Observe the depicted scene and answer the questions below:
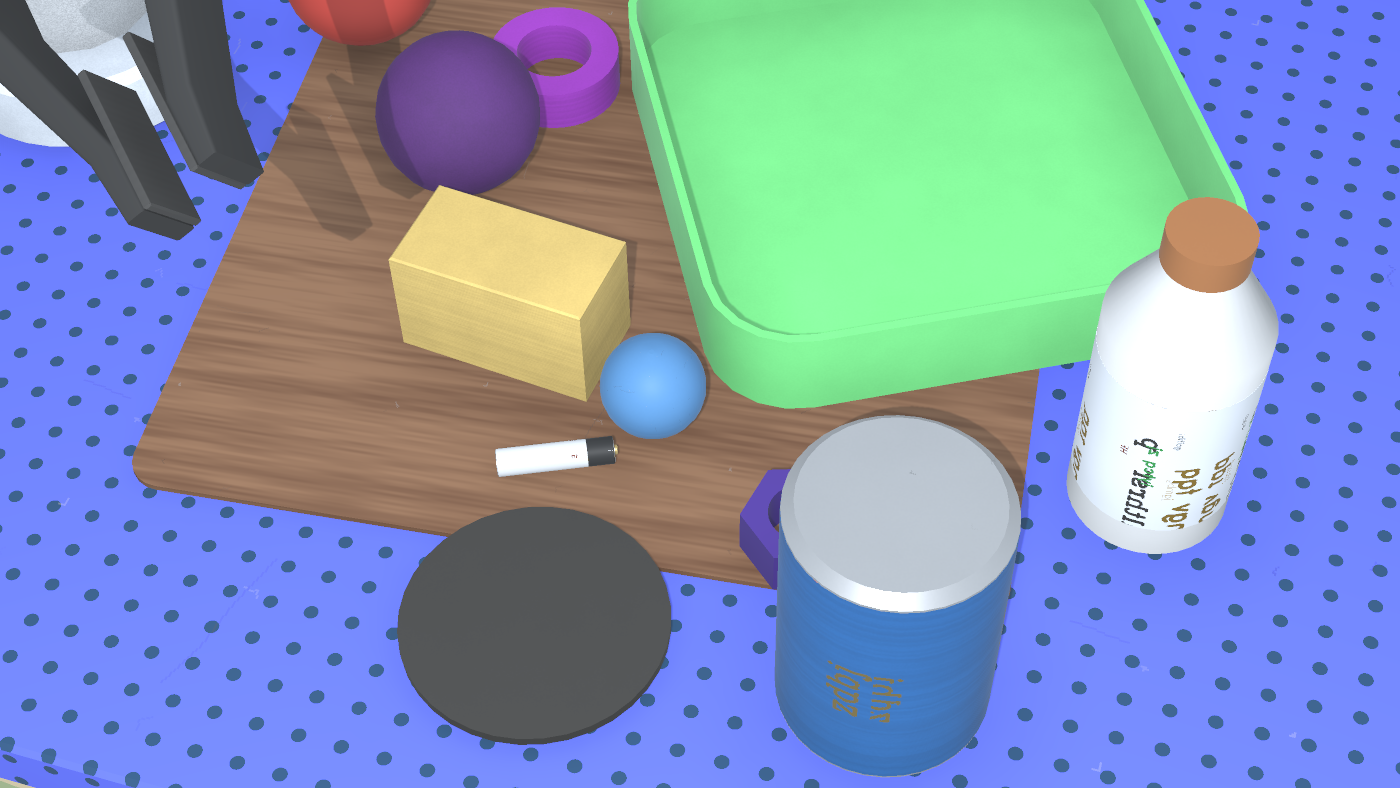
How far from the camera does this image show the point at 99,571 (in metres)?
0.782

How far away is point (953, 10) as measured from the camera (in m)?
0.957

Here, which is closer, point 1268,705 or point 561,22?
point 1268,705

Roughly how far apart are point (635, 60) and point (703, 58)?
48 millimetres

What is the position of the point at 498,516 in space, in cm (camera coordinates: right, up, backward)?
(-7.4, -4.5, -78.7)

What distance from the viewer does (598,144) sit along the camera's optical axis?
911mm

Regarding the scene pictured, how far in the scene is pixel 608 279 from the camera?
2.637ft

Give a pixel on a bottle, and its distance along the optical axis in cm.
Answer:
(1173, 383), 70.7 cm

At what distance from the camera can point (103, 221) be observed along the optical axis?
35.05 inches

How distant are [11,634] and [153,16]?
0.360 metres

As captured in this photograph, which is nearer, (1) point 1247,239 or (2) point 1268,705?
(1) point 1247,239

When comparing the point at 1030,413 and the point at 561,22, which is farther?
the point at 561,22

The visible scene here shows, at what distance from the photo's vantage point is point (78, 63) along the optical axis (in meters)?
0.899

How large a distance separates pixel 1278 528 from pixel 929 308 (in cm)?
15.9

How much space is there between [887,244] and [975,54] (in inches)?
4.73

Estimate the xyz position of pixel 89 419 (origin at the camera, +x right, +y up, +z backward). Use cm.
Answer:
(-23.4, -1.0, -82.6)

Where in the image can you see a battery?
(555, 456)

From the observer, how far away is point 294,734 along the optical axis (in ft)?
2.425

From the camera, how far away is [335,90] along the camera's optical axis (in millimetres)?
934
